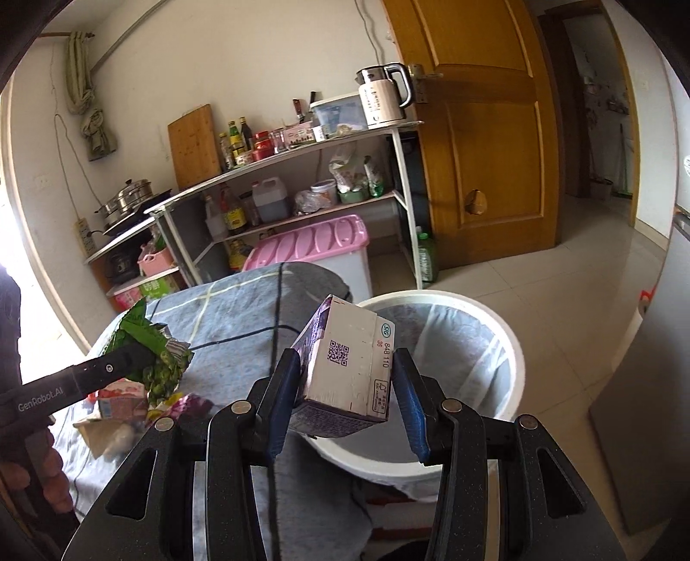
Operator: Give an estimate of the distance between the point at (514, 344) and the spot at pixel (315, 284). Give it in meters. No need to be exact. Number only.
Robot: 0.38
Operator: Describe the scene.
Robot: A gripper holds a small box over a round white bin with a liner, next to a table covered with a grey-blue cloth. Another gripper on the left holds a green packet above some other wrappers. Behind them are shelves with bottles and kitchen items, and an open wooden door.
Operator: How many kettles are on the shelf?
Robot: One
